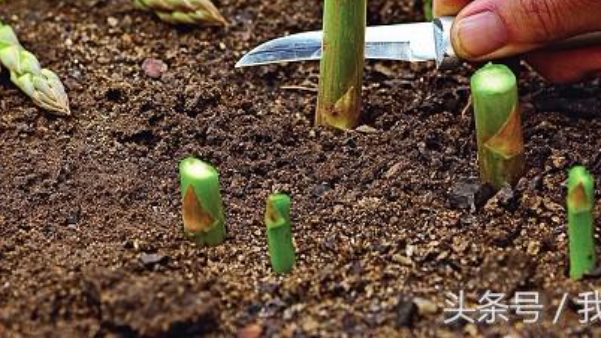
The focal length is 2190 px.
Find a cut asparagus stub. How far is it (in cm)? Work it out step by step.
Location: (498, 124)
Edge pixels: (492, 65), (503, 184)
Size in pixels = √((503 − 492)² + (184 − 65)²) = 120 px
Physical size ≈ 4.5 cm
Depth = focal length × physical size / size in pixels = 2190 × 4.5 / 120 = 82.1 cm
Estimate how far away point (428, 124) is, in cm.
87.7
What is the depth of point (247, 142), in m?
0.878
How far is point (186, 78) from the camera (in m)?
0.923
